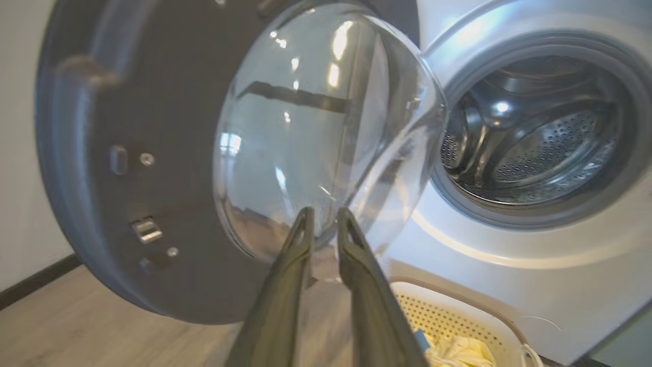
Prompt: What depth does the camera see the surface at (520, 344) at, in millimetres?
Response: 452

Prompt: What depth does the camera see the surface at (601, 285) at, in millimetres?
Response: 424

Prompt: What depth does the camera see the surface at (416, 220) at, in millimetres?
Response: 549

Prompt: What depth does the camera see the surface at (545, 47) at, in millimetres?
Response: 350

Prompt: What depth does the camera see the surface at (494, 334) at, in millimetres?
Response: 498

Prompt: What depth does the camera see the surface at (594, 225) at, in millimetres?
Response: 408

